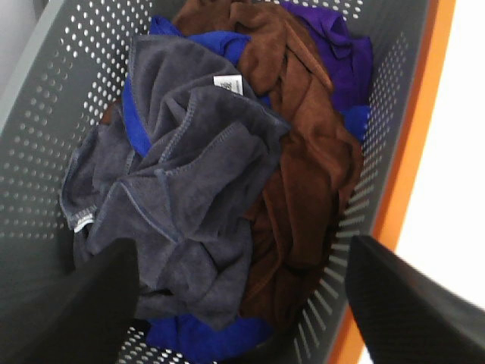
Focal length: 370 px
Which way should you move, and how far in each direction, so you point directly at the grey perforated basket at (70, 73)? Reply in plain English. Slide 140 millimetres to the left and 32 millimetres up.
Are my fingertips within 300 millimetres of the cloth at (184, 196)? yep
